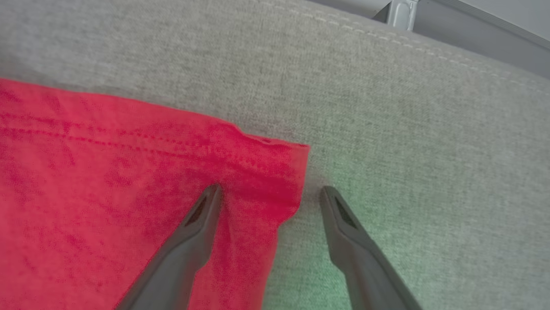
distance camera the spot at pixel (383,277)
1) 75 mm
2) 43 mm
1) 75 mm
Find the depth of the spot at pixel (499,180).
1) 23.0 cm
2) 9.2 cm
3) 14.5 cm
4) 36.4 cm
3) 14.5 cm
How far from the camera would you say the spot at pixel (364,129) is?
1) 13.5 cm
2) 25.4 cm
1) 13.5 cm
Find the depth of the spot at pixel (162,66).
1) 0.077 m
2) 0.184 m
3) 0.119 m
3) 0.119 m
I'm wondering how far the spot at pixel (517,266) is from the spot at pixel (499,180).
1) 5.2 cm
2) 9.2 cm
1) 5.2 cm
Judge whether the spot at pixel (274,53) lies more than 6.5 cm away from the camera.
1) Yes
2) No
1) Yes
